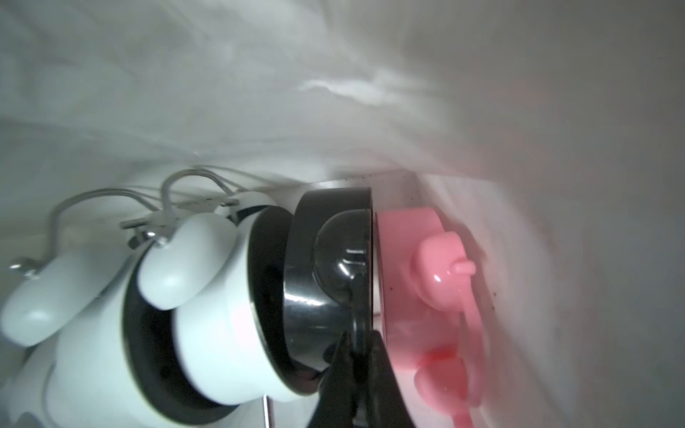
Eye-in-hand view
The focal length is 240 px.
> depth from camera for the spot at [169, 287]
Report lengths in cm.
9.6 centimeters.
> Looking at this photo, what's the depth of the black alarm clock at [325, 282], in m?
0.098 meters.
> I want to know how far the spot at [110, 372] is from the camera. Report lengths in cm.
9.7 centimeters.
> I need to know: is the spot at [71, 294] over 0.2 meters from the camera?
No.
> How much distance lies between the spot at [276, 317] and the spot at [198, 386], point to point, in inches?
2.0 inches.
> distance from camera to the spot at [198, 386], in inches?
4.5 inches.
